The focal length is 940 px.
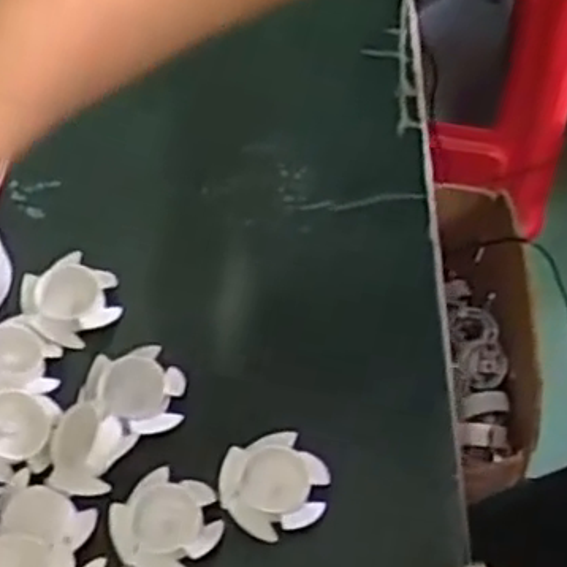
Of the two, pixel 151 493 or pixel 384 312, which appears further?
pixel 384 312

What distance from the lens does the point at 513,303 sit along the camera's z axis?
1002 mm

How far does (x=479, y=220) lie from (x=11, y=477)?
773mm

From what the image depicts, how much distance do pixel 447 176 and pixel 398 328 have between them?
734mm

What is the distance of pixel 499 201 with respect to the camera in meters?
1.049

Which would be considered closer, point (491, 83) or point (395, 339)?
point (395, 339)

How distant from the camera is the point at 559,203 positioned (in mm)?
1400

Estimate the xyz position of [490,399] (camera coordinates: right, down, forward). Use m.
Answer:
(0.221, 0.125, 0.994)

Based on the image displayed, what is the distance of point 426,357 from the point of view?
54.8 cm

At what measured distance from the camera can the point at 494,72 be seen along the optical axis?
1396 millimetres

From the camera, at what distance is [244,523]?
35.6 centimetres

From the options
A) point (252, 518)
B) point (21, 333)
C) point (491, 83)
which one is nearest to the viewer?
point (252, 518)

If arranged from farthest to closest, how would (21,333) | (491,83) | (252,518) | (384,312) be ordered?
(491,83) > (384,312) > (21,333) > (252,518)

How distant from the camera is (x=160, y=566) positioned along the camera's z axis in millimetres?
345

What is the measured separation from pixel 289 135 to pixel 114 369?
10.10 inches

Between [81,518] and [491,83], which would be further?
[491,83]

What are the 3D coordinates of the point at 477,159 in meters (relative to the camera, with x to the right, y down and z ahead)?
(0.249, -0.157, 1.228)

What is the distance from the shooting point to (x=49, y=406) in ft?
1.247

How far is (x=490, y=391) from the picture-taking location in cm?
99.6

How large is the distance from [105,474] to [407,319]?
0.793 ft

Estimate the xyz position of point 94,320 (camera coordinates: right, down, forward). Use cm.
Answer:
(-8.2, 1.7, 40.7)

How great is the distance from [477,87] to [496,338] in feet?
1.672

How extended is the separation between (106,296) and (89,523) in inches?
3.98
